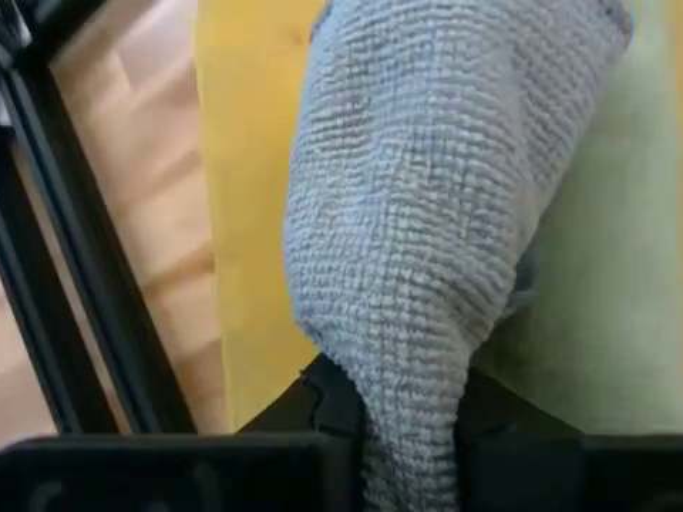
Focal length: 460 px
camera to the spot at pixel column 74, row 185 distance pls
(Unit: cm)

25.0 cm

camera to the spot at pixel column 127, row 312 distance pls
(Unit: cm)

24.1 cm

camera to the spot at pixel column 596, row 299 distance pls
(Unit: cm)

16.3 cm

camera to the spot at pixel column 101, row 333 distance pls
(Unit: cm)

23.9 cm

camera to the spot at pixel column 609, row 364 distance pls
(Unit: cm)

16.2 cm

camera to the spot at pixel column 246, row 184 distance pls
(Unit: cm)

21.4 cm

